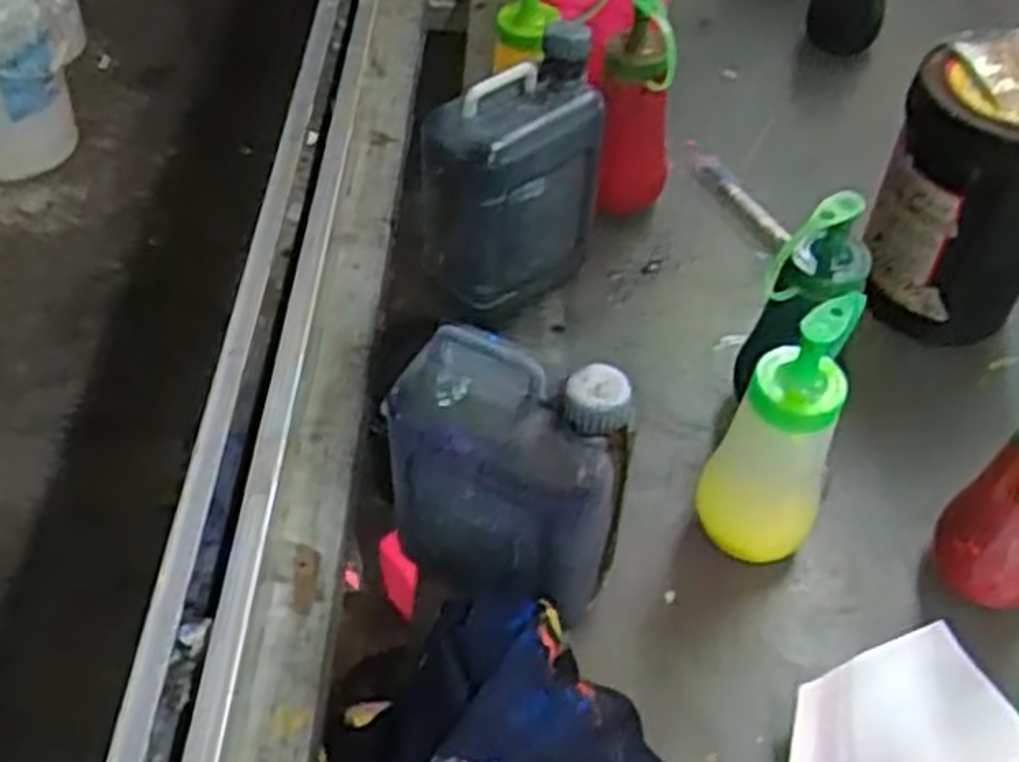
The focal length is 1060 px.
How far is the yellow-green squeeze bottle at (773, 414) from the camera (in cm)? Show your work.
Edge pixels: (826, 300), (759, 564)
Real size ≈ 13.9 cm
Apparent size = √((826 - 759)² + (564 - 300)²) = 272 px
Depth = focal length · real size / apparent size = 1060 · 13.9 / 272 = 54.2 cm
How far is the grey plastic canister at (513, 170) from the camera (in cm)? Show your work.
Edge pixels: (547, 25), (547, 292)
Real size ≈ 16.8 cm
Apparent size = 292 - 25 = 267 px
Depth = focal length · real size / apparent size = 1060 · 16.8 / 267 = 66.7 cm
